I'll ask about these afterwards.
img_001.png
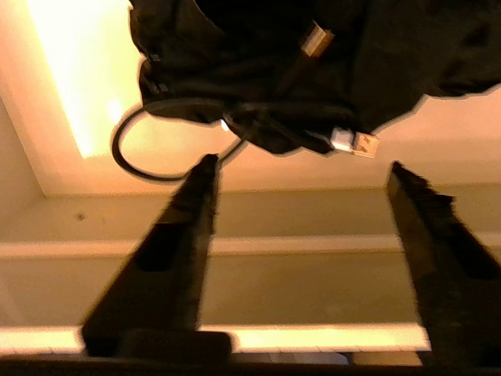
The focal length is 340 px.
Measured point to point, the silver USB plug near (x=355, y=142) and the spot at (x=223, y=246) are 10.7 centimetres apart.
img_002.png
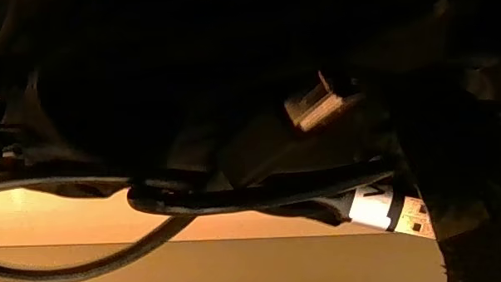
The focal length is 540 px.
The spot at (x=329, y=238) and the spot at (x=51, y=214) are 11.7 centimetres apart.
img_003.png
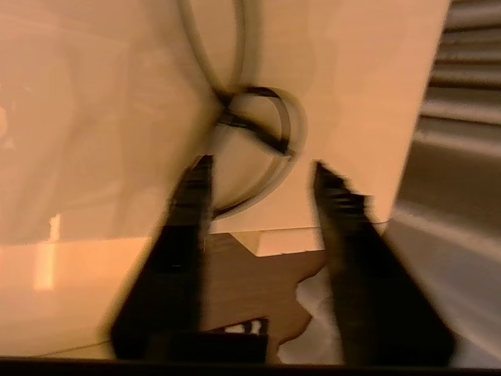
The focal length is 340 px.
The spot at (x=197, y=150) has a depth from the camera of 15.9 centimetres.
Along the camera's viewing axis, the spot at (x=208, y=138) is 16.1 centimetres out.
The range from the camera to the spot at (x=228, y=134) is 16.7 centimetres.
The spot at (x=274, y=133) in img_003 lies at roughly 18.1 centimetres from the camera.
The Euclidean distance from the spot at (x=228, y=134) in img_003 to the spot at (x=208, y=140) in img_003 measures 1.1 centimetres.
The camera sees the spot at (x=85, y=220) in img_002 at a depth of 22.7 centimetres.
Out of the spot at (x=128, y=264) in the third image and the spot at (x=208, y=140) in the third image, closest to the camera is the spot at (x=208, y=140) in the third image.
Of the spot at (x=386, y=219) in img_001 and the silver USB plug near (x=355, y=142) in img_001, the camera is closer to the silver USB plug near (x=355, y=142) in img_001.
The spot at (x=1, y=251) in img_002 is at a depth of 23.0 centimetres.
